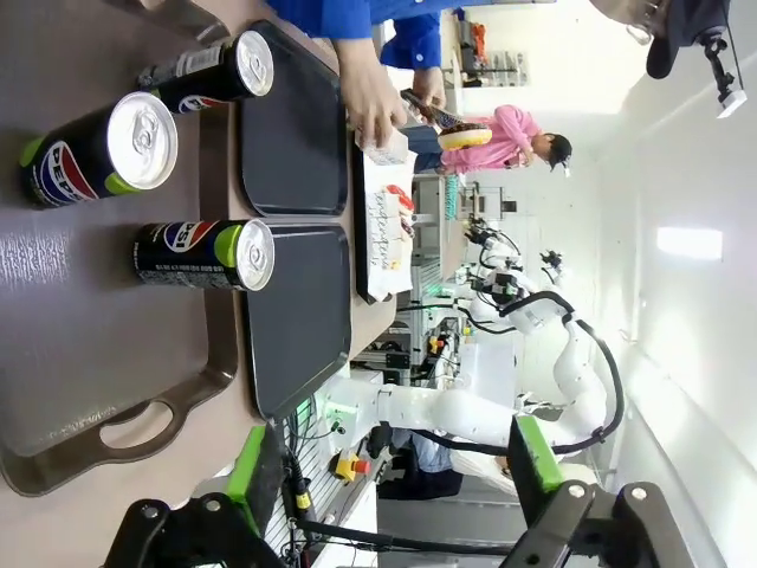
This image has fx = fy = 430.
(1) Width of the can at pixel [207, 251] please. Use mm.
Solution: 49 mm
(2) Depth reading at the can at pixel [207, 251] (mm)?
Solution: 284 mm
